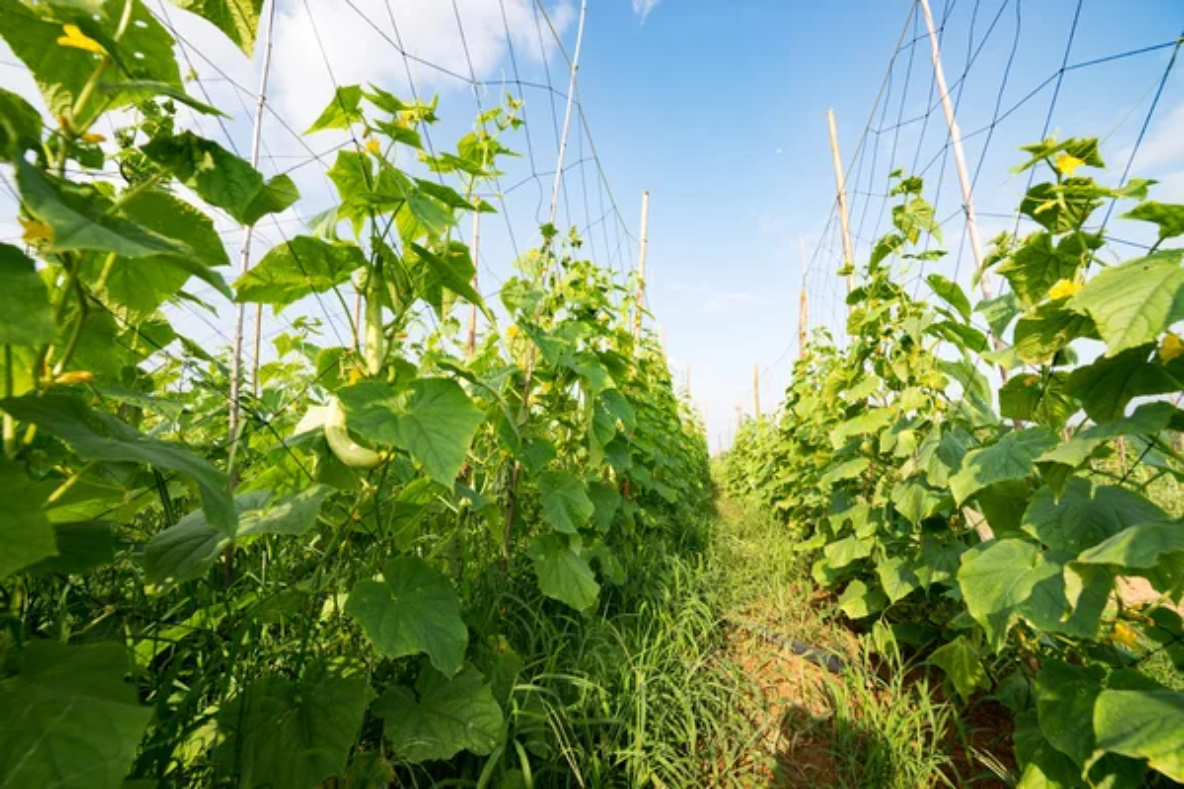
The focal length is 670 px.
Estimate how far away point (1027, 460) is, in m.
1.078
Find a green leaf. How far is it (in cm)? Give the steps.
Pixel: (85, 217)
Edge pixels: (16, 182), (190, 255)
Size in the image = √((190 − 16)² + (255 − 182)²) = 189 px
Actual size ≈ 14.0 cm
Depth = focal length × actual size ÷ size in the image = 670 × 14.0 ÷ 189 = 49.6 cm
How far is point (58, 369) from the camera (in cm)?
61.1
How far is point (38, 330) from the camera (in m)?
0.497
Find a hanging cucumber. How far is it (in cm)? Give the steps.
Pixel: (373, 322)
Edge pixels: (373, 375), (377, 265)
Size in the image = √((377 − 373)² + (375 − 265)²) = 110 px
Actual size ≈ 14.9 cm
Depth = focal length × actual size ÷ size in the image = 670 × 14.9 ÷ 110 = 90.8 cm
